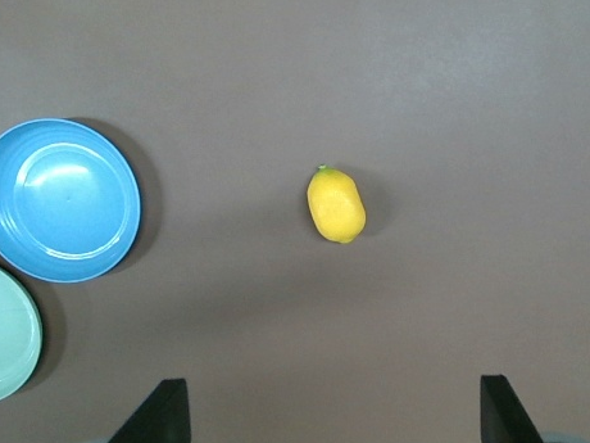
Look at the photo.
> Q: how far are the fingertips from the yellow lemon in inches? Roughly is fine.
15 in.
